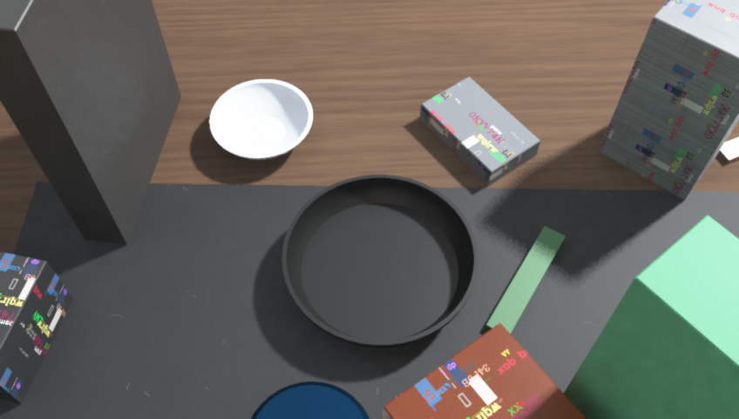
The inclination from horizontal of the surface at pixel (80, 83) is 90°.
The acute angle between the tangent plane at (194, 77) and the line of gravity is 90°.
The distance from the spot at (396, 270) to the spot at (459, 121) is 14.9 centimeters.
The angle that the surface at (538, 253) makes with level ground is 0°.
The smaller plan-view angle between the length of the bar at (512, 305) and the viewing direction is 32°.
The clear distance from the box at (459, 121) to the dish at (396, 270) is 5.0 centimeters.
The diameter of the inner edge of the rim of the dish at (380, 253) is 14.0 centimeters.
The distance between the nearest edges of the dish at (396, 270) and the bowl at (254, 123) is 5.4 centimeters.
